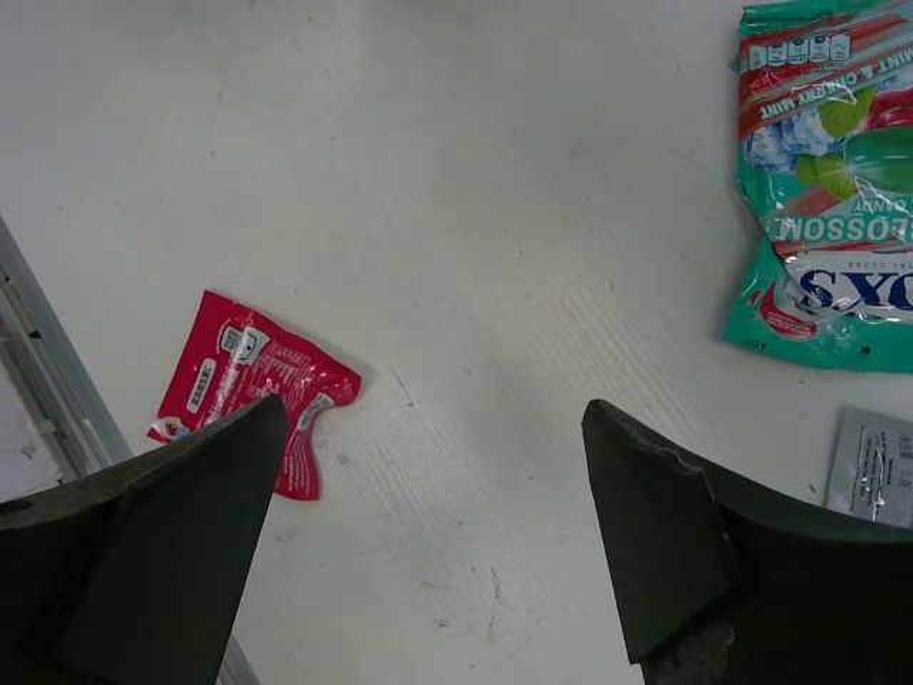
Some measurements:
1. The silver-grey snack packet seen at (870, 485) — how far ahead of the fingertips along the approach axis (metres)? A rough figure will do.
~0.03 m
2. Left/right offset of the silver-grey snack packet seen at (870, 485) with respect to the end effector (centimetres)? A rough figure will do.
right 20 cm
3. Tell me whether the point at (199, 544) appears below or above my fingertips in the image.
below
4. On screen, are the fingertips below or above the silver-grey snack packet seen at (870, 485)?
above
